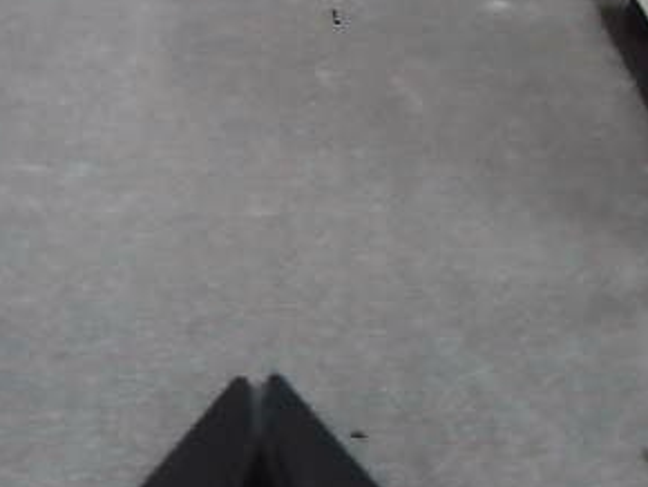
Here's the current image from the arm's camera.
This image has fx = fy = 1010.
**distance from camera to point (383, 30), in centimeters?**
46.3

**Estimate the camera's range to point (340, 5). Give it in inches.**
19.0

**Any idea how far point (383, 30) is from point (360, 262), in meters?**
0.169

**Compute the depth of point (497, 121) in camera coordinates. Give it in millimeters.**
400

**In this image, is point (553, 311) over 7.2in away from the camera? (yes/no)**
yes

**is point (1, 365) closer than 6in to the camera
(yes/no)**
no

